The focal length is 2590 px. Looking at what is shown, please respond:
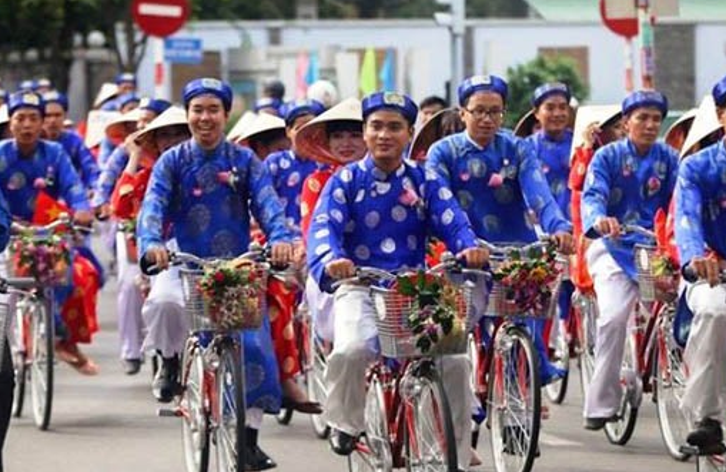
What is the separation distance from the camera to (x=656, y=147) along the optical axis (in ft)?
45.8

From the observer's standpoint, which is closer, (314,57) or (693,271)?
(693,271)

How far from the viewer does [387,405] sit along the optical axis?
10466mm

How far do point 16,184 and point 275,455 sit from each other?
3.25 metres

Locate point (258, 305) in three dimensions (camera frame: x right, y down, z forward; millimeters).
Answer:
(-461, 310, 11477)

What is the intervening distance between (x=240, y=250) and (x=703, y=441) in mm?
3123

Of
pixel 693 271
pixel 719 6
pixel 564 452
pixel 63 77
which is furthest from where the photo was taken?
pixel 719 6

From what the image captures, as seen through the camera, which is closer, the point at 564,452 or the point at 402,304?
the point at 402,304

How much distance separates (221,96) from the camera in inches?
484

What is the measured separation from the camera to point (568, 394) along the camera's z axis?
16.5 m

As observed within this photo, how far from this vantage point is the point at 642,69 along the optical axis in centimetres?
2017

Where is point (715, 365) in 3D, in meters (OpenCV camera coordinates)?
(1.40, 0.52, 10.32)

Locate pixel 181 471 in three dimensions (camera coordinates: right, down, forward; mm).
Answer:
(-896, 1164, 12799)

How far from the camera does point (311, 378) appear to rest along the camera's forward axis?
15.1 meters

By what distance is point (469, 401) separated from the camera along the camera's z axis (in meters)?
10.4

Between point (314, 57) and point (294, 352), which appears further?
point (314, 57)

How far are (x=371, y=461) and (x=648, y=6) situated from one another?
34.5 ft

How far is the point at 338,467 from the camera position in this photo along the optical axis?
1298 cm

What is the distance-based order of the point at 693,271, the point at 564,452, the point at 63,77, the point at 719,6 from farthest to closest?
the point at 719,6 > the point at 63,77 > the point at 564,452 > the point at 693,271

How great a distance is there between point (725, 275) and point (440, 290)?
109 cm

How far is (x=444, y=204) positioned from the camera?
1094 centimetres

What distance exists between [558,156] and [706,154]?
5.67 meters

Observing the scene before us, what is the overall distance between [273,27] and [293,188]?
38892 millimetres
